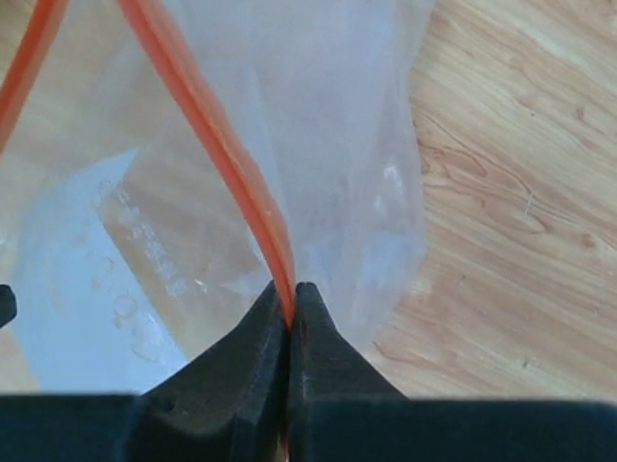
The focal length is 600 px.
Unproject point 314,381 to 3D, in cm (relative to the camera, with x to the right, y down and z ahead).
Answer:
(0.1, 2.1, 8.4)

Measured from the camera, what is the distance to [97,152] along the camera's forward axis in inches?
13.68

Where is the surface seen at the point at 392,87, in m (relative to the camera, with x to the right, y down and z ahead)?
(0.052, -0.089, 0.366)

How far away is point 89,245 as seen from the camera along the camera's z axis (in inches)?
13.47

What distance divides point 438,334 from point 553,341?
7.5 centimetres

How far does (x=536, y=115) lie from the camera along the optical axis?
37.9cm

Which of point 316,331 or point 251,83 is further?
point 251,83

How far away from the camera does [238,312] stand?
0.352 metres

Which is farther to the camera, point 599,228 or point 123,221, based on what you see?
point 599,228

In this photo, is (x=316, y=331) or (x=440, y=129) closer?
(x=316, y=331)

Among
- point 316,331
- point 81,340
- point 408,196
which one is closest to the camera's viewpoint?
point 316,331

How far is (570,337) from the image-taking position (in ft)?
1.227

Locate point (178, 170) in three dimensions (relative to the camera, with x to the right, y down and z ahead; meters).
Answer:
(-0.077, -0.036, 0.354)

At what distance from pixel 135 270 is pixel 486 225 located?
214 millimetres

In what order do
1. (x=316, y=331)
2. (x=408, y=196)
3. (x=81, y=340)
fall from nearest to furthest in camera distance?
(x=316, y=331) < (x=81, y=340) < (x=408, y=196)

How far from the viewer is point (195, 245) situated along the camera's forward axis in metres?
0.352

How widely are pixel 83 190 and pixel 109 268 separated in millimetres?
48

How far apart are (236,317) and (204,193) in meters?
0.076

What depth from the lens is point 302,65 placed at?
36.5cm

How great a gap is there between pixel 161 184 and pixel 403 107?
0.154 m

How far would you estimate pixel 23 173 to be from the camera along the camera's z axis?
0.342 metres

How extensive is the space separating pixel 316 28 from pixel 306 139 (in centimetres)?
7.0

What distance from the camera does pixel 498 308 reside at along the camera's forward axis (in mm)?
370
